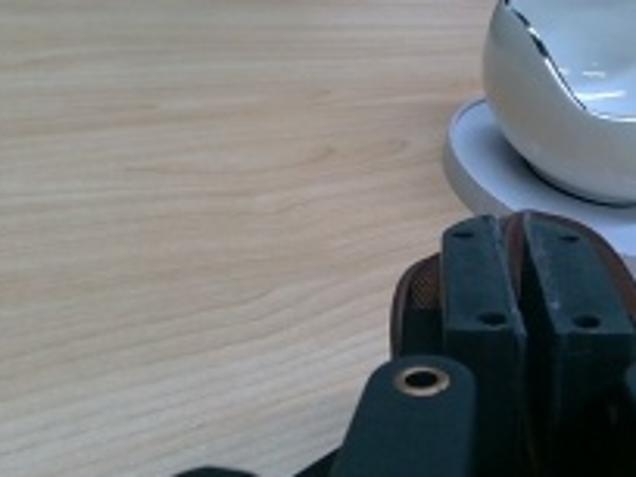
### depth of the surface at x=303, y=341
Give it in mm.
approx. 247 millimeters

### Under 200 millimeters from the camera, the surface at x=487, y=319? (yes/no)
yes

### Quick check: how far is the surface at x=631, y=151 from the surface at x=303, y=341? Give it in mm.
approx. 157 millimeters

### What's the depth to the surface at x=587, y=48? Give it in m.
approx. 0.351 meters

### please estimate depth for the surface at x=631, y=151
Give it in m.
approx. 0.270 meters

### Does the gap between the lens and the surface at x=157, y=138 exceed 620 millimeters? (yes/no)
no

